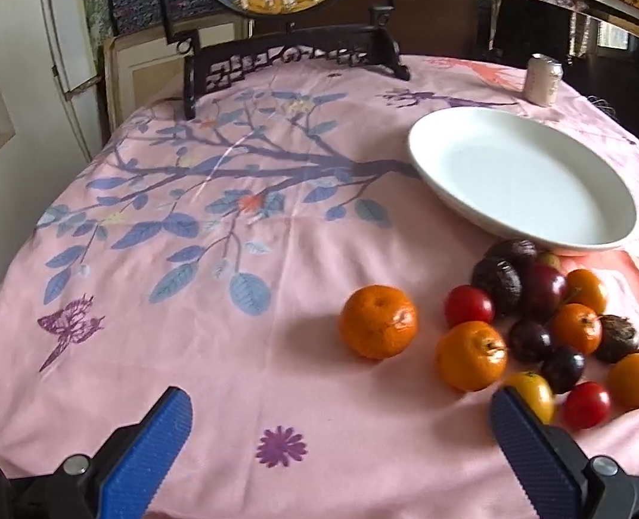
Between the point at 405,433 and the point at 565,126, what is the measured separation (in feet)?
1.696

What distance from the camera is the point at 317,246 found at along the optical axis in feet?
0.929

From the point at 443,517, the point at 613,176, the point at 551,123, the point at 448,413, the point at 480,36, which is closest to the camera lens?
the point at 443,517

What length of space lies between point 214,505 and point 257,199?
0.848ft

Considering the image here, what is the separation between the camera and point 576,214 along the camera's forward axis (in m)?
0.298

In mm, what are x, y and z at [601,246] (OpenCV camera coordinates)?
(221, -14, 226)

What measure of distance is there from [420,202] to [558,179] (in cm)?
18.1

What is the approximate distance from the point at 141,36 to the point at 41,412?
4.838 feet

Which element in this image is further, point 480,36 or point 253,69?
point 480,36

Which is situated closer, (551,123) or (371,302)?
(371,302)

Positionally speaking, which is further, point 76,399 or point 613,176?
point 613,176

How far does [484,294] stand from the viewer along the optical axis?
0.704 feet

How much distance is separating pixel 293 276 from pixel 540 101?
56.4cm

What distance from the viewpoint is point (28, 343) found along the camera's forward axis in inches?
8.87

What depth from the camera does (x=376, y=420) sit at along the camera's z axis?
0.603 feet

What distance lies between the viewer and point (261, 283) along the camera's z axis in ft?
0.854

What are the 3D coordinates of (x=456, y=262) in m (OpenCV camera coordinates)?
(0.104, 0.001, 0.266)

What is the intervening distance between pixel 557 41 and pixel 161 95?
9.121 feet

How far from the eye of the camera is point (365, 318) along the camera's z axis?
0.201 metres

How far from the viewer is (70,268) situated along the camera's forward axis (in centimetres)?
28.6

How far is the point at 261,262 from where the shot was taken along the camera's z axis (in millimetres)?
276

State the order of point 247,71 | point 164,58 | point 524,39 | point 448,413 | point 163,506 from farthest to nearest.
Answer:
point 524,39 > point 164,58 > point 247,71 > point 448,413 > point 163,506

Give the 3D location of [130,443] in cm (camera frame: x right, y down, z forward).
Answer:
(-4.9, 4.5, 7.5)
